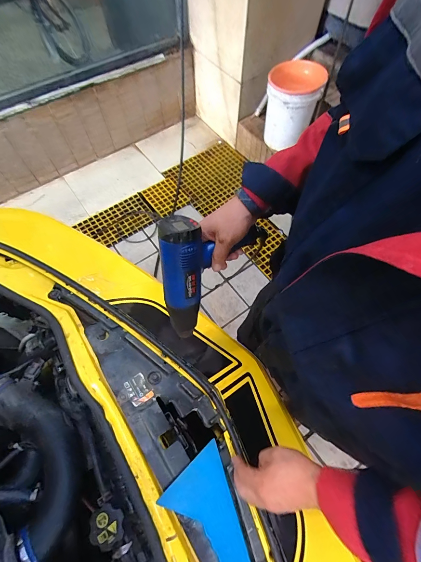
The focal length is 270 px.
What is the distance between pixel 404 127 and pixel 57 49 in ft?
7.946

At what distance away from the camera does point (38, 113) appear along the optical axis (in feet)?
5.707

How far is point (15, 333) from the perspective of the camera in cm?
86.8

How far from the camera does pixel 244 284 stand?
1.581 m

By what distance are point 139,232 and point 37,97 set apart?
3.299 ft

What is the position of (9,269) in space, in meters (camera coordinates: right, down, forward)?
(-0.528, -0.031, 0.717)

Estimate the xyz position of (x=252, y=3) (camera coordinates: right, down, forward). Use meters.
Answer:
(0.207, -1.379, 1.356)

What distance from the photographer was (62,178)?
2039 mm

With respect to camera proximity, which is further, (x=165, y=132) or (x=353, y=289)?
(x=165, y=132)

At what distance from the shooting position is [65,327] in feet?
2.120

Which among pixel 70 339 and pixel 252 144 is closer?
pixel 70 339

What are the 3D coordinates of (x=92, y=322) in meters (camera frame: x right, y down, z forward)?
(-0.289, 0.101, 0.668)

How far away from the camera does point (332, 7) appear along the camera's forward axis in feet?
5.140

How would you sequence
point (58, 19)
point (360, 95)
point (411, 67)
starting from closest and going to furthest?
point (411, 67)
point (360, 95)
point (58, 19)

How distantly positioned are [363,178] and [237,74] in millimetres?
1845

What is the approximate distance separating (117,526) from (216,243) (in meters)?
0.503

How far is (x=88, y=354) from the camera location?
613 mm

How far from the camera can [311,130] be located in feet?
1.375

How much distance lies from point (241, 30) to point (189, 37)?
0.417 m

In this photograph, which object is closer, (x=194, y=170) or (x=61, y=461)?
(x=61, y=461)

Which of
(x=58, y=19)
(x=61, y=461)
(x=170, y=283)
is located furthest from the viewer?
(x=58, y=19)

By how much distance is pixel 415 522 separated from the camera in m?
0.294

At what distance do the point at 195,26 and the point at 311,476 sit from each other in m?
2.209
